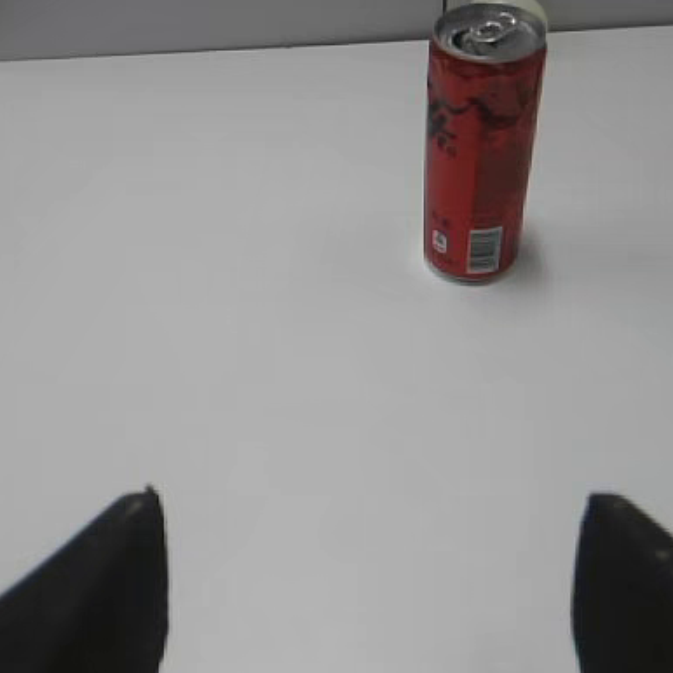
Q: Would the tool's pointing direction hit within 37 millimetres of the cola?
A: no
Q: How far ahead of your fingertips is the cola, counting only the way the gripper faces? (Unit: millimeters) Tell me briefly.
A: Along the tool axis, the cola sits beyond the tool tip by 329 millimetres.
